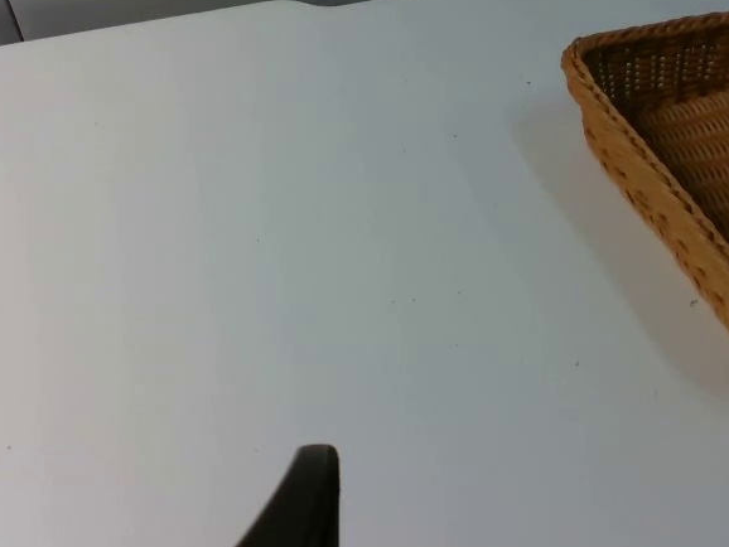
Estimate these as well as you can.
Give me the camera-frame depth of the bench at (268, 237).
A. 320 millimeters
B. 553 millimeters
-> B
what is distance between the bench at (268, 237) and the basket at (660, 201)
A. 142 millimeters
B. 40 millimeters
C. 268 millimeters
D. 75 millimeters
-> C
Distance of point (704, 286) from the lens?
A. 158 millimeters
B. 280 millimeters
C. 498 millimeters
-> C
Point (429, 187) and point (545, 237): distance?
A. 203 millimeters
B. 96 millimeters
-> B
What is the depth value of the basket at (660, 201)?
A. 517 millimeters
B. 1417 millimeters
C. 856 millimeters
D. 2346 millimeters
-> A
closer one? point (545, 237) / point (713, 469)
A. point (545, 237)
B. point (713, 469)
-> B
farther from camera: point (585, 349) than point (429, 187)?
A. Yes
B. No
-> B
